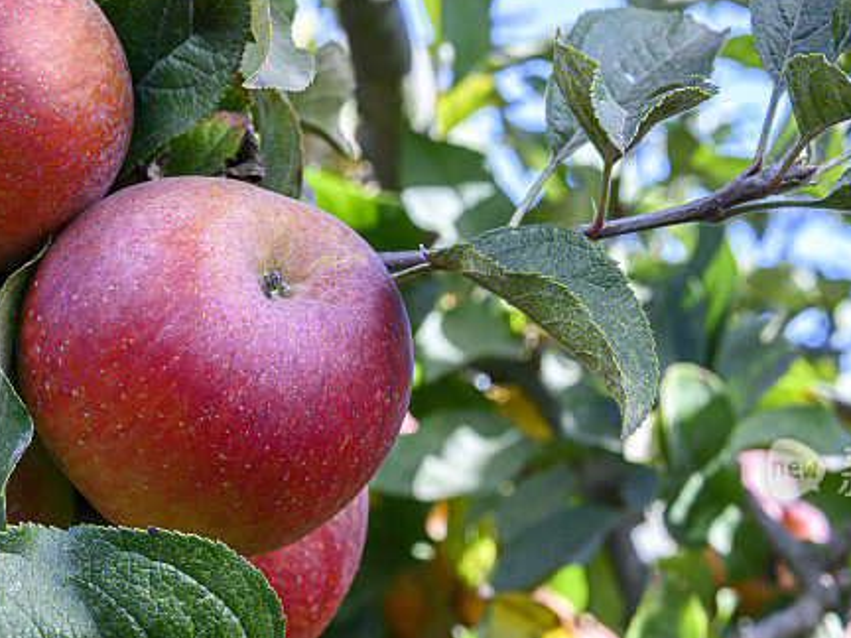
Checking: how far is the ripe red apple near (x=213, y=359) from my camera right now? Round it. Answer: It's about 41 centimeters away.
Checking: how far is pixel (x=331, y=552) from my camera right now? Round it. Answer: It's about 48 centimeters away.
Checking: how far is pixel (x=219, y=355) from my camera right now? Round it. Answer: It's about 41 centimeters away.
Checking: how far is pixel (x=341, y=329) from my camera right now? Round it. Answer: It's about 42 centimeters away.
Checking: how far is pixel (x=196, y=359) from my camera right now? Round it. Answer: It's about 40 centimeters away.
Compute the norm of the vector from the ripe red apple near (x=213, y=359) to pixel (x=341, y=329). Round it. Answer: About 3 centimeters apart.
